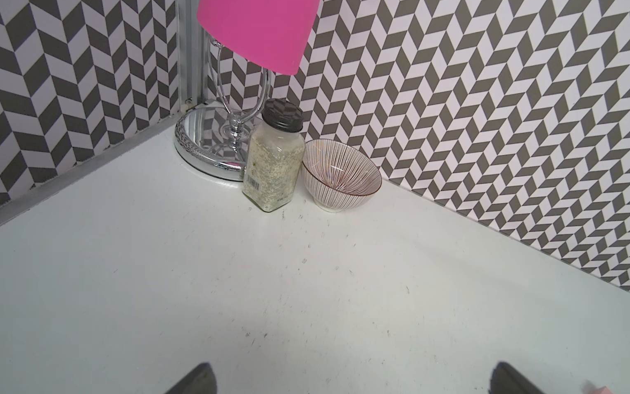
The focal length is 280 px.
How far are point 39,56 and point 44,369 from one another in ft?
0.909

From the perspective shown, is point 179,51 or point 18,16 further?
point 179,51

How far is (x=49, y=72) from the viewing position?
33.0 cm

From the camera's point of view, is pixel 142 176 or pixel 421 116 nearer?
pixel 142 176

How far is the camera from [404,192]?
496 millimetres

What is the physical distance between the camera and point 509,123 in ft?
1.409

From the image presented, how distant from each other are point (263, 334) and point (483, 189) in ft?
1.512

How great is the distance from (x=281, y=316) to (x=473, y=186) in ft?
1.398

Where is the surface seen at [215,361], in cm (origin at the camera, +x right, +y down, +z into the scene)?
(-7.7, 12.2, 21.9)

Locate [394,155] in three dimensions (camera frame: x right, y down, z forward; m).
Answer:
(0.150, -0.069, 0.502)

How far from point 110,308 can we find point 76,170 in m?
0.239

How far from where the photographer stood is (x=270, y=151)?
0.303 m

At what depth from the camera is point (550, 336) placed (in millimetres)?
338

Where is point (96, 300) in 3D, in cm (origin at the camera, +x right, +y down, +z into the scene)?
(-16.9, 7.7, 23.3)

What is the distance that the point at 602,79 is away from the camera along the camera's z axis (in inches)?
14.63

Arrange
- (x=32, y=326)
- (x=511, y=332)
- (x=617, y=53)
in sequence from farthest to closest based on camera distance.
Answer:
1. (x=617, y=53)
2. (x=511, y=332)
3. (x=32, y=326)

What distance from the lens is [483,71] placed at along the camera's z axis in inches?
15.90

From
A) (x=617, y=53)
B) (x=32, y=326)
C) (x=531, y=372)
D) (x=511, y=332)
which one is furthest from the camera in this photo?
(x=617, y=53)

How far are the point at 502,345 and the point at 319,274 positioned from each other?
0.783 feet

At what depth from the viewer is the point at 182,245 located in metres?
0.289

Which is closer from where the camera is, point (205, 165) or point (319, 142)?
point (205, 165)

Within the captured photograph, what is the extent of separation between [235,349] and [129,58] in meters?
0.384

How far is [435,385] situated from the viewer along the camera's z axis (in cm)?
24.8
